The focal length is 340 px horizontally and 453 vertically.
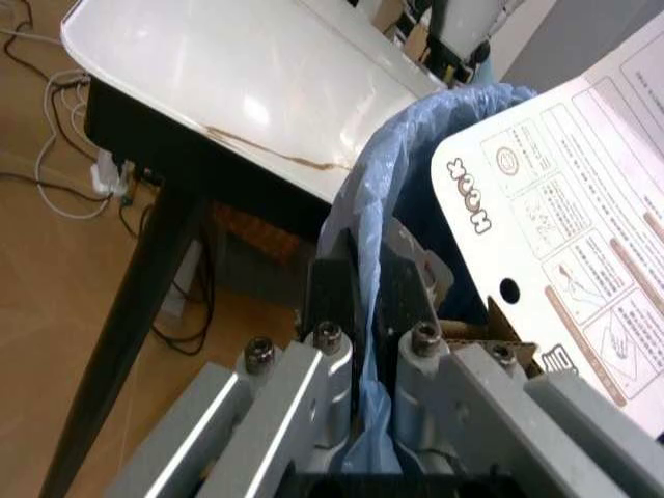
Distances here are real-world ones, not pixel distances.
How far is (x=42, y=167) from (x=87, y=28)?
1052 millimetres

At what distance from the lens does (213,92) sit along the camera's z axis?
27.5cm

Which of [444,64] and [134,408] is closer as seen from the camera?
[134,408]

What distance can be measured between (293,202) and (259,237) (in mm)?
899

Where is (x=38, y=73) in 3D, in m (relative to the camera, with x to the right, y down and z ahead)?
(-1.022, -0.478, 1.181)

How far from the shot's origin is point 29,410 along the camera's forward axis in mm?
715

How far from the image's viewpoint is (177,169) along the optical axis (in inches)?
10.26

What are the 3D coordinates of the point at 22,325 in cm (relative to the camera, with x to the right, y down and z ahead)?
(-71.5, 12.5, 78.3)

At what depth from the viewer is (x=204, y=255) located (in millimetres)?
1191

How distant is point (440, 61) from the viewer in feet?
3.894

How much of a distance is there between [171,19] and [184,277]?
83.2cm

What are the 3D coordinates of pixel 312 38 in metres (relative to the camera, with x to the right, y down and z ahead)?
(-0.024, -0.250, 0.523)

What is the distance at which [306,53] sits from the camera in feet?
1.539

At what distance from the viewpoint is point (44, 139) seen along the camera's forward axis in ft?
3.468

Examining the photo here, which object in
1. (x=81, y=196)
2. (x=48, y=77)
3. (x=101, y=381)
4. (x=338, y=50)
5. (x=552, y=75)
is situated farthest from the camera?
(x=552, y=75)

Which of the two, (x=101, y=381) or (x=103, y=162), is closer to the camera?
(x=101, y=381)

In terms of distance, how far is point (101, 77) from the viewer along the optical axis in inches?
8.27

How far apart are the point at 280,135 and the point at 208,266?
3.125ft

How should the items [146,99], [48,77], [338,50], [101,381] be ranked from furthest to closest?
[48,77], [338,50], [101,381], [146,99]

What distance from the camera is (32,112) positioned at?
1082mm

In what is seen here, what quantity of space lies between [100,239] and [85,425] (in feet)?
2.278

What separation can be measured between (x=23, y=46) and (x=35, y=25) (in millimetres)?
134

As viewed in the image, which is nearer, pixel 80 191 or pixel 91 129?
pixel 91 129
